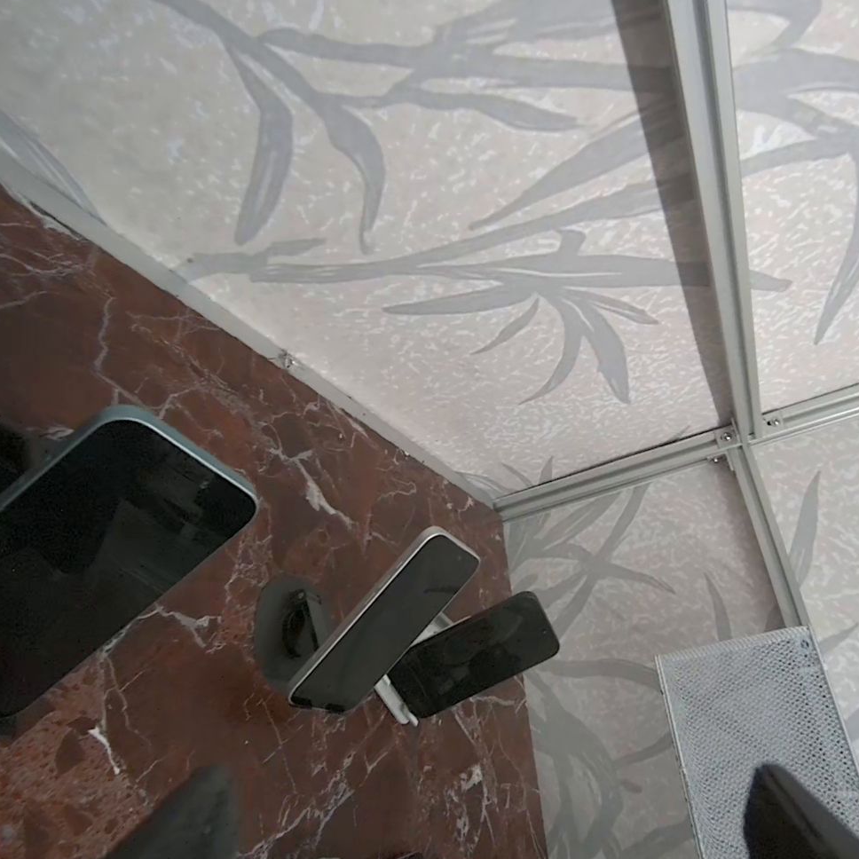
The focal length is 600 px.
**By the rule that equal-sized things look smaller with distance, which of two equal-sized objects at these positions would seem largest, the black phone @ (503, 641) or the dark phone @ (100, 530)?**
the dark phone

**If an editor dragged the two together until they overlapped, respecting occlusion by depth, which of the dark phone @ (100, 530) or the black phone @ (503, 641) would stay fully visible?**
the dark phone

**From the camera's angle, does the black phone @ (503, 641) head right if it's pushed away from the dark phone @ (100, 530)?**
yes

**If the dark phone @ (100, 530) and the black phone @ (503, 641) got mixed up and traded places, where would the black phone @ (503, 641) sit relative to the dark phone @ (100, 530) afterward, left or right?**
left

